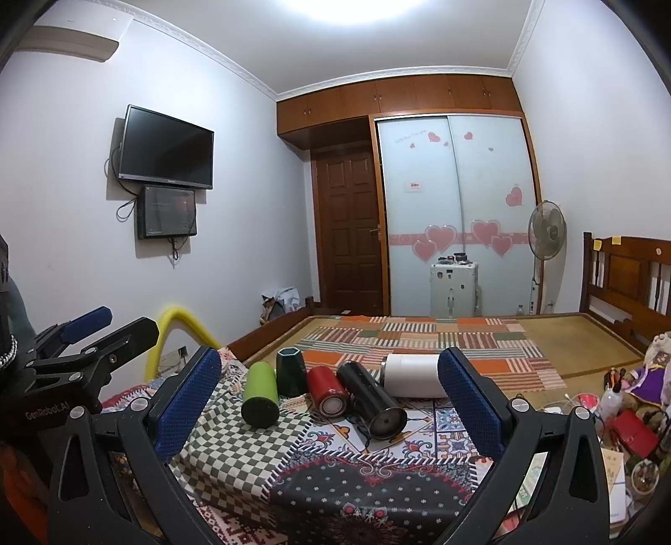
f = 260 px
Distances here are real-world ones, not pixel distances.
The estimated distance from pixel (157,304) to pixel (192,222) is 0.53 m.
Comparing how far pixel (546,272) and pixel (190,95) are from the camera, the nearer is pixel (190,95).
Pixel (512,160) and pixel (190,95) are 2.66 m apart.
Going straight from pixel (529,237) to pixel (196,133) covers 2.32 m.
Of pixel (512,160) and pixel (529,237), the one sitting further away is pixel (512,160).
Pixel (196,133) is at a depth of 1.33 m.
Pixel (157,304) appears at a camera distance of 1.23 m.
